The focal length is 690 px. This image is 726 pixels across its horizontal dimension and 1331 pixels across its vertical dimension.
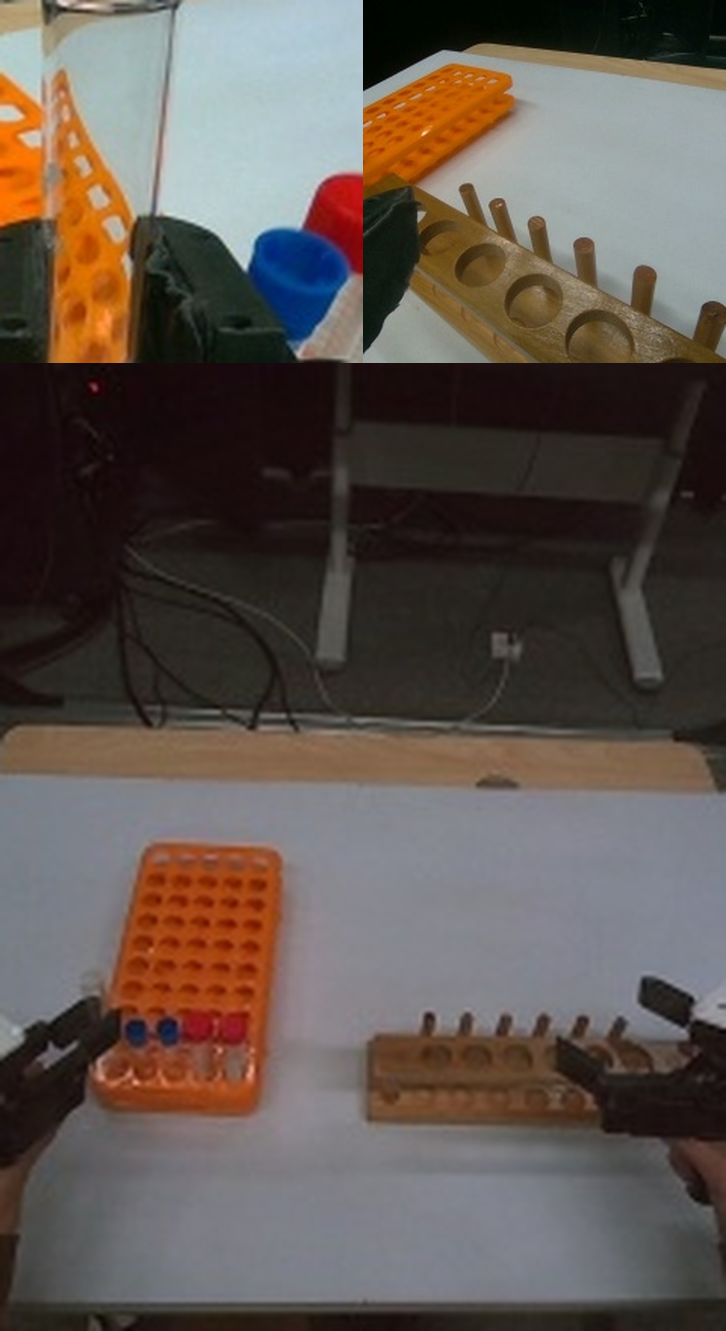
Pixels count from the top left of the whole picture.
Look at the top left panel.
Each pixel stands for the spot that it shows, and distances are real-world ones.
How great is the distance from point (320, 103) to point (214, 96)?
66 mm

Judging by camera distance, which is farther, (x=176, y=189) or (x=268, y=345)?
(x=176, y=189)

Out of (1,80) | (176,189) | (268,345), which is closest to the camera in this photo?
(268,345)

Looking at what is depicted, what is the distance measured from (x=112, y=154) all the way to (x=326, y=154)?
347 mm

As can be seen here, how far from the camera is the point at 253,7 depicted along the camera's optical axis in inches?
23.13

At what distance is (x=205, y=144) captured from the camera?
39.6 centimetres

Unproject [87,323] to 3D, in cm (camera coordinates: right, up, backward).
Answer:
(-1.1, -1.7, -8.0)

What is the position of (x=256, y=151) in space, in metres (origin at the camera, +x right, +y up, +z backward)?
(0.038, 0.016, -0.399)

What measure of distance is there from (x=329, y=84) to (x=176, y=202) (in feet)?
0.614

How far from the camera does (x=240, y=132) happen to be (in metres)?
0.414

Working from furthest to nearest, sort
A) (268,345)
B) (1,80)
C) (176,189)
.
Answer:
(176,189) → (1,80) → (268,345)

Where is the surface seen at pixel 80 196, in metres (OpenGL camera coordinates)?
(-0.011, -0.002, -0.075)

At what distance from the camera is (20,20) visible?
54.7 centimetres

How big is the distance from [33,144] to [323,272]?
181mm

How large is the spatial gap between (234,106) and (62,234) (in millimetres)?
368

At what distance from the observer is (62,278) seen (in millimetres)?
77

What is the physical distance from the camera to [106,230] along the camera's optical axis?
0.077 meters

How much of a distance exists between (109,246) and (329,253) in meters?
0.059

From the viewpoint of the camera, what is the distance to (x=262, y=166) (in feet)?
1.271

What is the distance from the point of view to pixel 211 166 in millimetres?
376

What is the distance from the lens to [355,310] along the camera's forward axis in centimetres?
13.8
